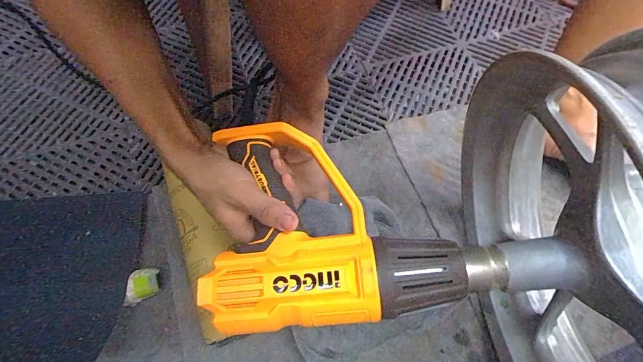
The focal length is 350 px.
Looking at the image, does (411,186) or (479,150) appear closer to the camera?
(479,150)

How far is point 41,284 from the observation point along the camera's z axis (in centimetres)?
41.2

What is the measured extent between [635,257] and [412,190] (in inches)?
11.12

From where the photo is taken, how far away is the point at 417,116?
1.916 ft

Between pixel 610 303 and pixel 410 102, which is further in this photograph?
pixel 410 102

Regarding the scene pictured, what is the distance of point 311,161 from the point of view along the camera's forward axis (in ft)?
1.589

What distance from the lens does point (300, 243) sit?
1.022ft

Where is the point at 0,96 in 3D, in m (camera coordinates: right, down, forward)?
(-0.504, -0.133, 0.554)

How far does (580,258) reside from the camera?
28.2cm

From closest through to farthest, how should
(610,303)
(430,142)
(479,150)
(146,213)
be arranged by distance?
(610,303) → (479,150) → (146,213) → (430,142)

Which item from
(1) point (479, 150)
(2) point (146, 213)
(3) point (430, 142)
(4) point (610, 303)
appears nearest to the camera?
(4) point (610, 303)

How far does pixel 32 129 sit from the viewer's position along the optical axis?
537 mm

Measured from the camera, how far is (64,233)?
1.482ft

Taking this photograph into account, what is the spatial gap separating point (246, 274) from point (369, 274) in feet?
0.340

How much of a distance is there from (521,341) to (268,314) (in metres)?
0.312

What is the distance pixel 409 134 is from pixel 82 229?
48.4 cm

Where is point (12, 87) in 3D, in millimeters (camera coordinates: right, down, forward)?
(-490, -148, 561)

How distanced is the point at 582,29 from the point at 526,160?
0.179 meters

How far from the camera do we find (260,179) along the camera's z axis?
0.335m

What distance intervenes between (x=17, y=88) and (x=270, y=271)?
1.852 ft

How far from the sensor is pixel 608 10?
0.416 meters

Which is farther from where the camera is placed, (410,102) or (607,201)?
(410,102)

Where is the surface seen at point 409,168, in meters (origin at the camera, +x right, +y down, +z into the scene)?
(0.135, -0.019, 0.538)
